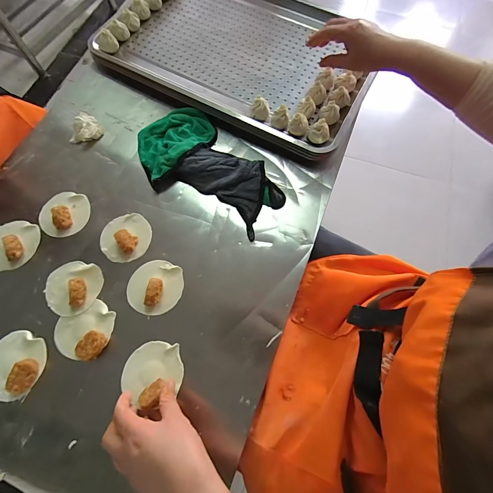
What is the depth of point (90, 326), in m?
0.420
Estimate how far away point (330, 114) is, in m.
0.541
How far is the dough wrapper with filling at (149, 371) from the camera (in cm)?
40.8
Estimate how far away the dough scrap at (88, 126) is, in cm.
56.8
